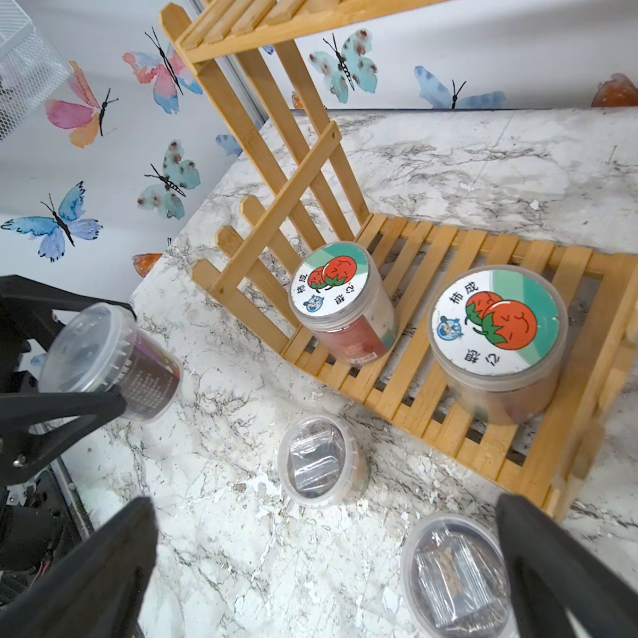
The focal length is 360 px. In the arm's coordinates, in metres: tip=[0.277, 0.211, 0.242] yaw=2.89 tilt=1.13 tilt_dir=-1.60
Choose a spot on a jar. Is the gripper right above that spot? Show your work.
Jar: at (497, 315)
Going straight down, the gripper lands at: (439, 563)
Offset right in the image ≈ 0.071 m
Offset up in the image ≈ 0.127 m
Image right, in the arm's axes = (cos(yaw), sin(yaw)) = (cos(2.89), sin(2.89)) = (-0.969, 0.249)
Image up, in the arm's axes = (-sin(yaw), cos(yaw)) = (-0.249, -0.969)
Move = offset right × image right + offset up × image up = 0.071 × (-0.969, 0.249) + 0.127 × (-0.249, -0.969) = (-0.100, -0.105) m
New position = tip + move = (0.277, 0.211) + (-0.100, -0.105) = (0.177, 0.106) m
Length of the move = √((-0.100)² + (-0.105)²) = 0.145 m
Lined up (within 0.02 m)? 0.145 ≥ 0.02, so no
